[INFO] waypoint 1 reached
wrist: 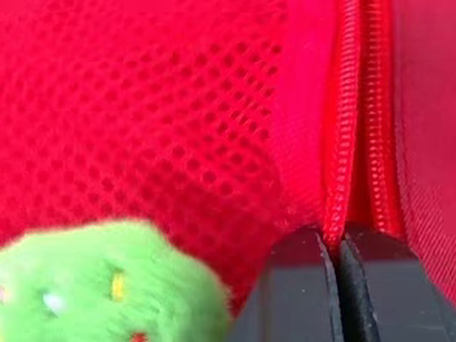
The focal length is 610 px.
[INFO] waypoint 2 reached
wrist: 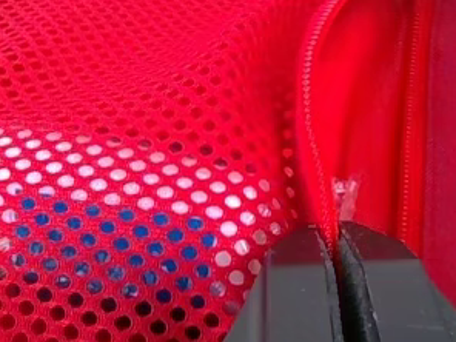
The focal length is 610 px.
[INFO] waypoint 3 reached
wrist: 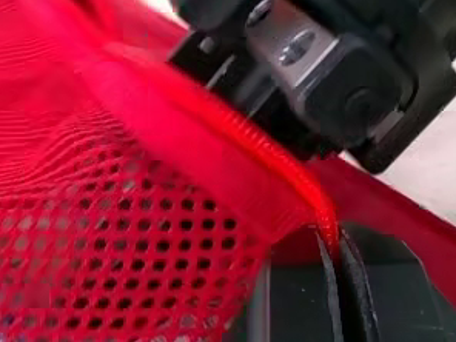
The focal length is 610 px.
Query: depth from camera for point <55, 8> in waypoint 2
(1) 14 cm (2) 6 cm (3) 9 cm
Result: 1
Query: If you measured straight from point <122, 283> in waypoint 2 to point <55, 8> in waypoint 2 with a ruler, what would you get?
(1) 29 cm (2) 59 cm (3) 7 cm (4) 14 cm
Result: 3
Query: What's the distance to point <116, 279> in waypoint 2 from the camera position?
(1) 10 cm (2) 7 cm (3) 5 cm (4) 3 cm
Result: 1
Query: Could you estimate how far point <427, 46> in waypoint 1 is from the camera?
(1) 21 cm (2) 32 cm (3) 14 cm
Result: 3
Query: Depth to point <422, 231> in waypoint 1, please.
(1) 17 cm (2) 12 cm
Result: 2
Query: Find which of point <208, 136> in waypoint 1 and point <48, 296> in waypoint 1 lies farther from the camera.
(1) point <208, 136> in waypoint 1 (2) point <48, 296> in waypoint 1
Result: 1
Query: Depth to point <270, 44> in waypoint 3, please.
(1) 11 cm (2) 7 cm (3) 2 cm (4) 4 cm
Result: 1
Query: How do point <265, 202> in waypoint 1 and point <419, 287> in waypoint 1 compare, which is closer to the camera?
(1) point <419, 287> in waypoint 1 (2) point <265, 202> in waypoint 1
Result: 1
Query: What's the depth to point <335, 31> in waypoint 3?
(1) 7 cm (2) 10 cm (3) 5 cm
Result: 2
